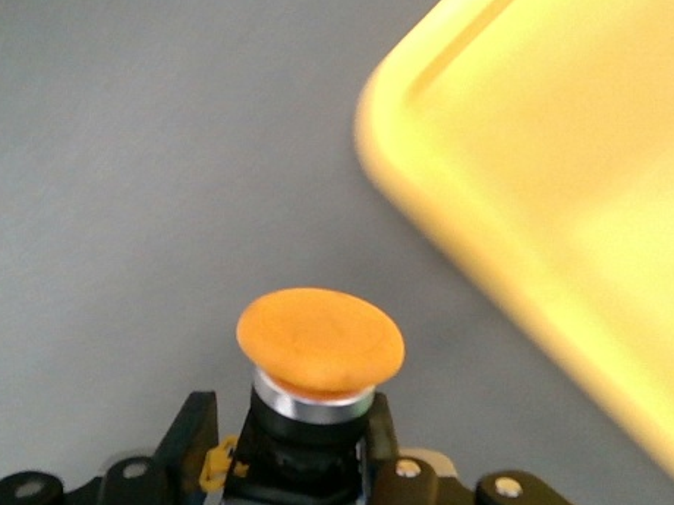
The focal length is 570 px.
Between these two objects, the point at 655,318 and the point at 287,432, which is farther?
the point at 655,318

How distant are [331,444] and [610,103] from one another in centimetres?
19.7

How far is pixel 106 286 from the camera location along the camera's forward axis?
0.28 meters

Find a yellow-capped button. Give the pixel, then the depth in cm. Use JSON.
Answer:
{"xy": [321, 344], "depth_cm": 12.8}

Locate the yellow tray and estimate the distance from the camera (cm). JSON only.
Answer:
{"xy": [601, 158], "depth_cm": 25.5}

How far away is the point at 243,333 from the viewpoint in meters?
0.13

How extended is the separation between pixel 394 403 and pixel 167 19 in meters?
0.22

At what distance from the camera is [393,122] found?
0.728 ft

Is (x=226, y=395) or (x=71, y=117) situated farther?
(x=226, y=395)

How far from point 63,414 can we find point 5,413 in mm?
34

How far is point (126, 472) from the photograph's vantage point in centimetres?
11.7

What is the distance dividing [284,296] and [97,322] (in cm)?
18.8

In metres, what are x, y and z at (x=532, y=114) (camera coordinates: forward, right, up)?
(0.247, 0.085, 0.060)

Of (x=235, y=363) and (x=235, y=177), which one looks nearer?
(x=235, y=177)

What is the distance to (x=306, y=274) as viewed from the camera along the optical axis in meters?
0.28

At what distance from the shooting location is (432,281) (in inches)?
11.13

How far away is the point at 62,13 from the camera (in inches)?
9.27

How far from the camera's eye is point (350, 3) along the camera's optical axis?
0.23 m

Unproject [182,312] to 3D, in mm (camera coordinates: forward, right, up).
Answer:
(290, -80, -31)
